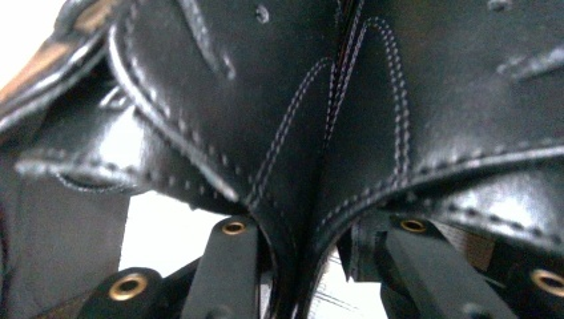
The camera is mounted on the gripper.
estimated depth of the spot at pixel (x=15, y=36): 0.164 m.
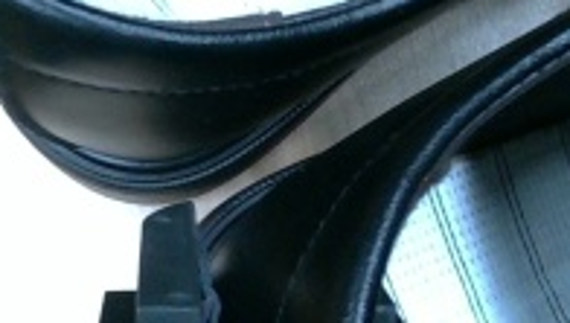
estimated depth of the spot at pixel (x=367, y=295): 0.076 m.
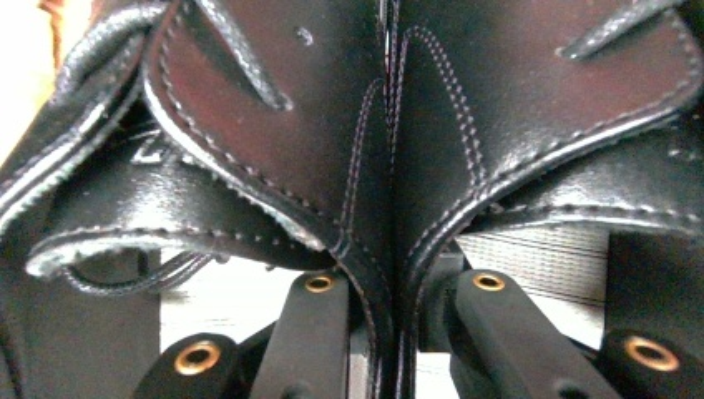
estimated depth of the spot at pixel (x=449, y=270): 0.079 m.
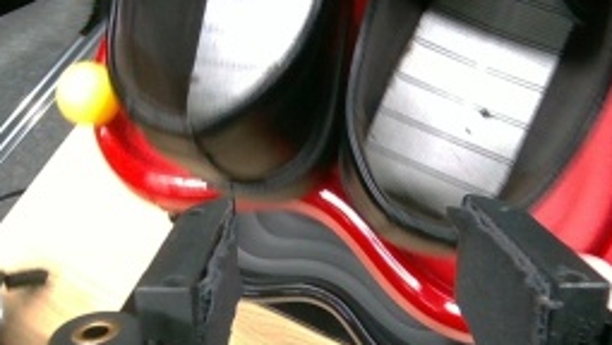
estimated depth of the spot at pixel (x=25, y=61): 0.716 m.
